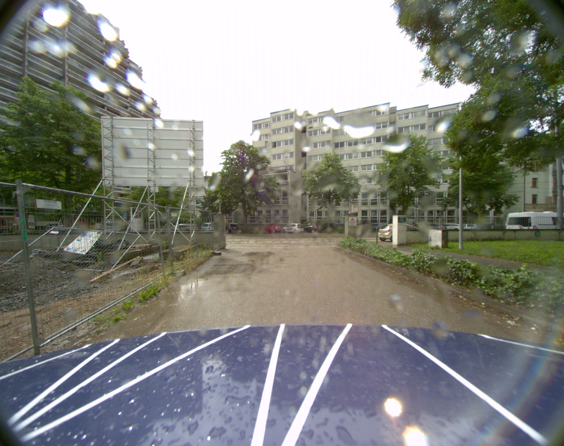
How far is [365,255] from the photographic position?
7.70 meters

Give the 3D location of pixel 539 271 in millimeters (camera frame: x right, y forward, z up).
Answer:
(7114, 5493, -1291)

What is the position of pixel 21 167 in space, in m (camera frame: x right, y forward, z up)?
(-16.05, 12.17, 3.56)

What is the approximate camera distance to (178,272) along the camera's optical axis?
598 centimetres

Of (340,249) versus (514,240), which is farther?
(514,240)

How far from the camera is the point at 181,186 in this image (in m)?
10.3

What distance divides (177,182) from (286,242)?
962cm

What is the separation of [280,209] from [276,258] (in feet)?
99.7

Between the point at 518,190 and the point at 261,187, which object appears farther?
the point at 518,190

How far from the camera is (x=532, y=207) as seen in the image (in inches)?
1641

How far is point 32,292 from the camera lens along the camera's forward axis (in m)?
4.40

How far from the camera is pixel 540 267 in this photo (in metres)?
5.87

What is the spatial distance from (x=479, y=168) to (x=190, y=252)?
10.5 meters

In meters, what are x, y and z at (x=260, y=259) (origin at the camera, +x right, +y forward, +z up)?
(-1.00, 8.73, -1.49)

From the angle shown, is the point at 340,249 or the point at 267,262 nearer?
the point at 267,262

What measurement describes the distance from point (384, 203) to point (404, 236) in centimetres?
3423

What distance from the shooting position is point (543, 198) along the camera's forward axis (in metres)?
41.8

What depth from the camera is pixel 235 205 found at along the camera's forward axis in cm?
3485

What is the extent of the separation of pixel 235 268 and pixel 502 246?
44.8 ft

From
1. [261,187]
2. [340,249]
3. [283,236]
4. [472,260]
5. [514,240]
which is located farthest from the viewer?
[261,187]

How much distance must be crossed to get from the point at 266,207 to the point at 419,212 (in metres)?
31.9

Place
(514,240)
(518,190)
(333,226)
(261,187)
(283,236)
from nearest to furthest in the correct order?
(514,240), (283,236), (261,187), (333,226), (518,190)

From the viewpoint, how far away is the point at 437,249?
376 inches
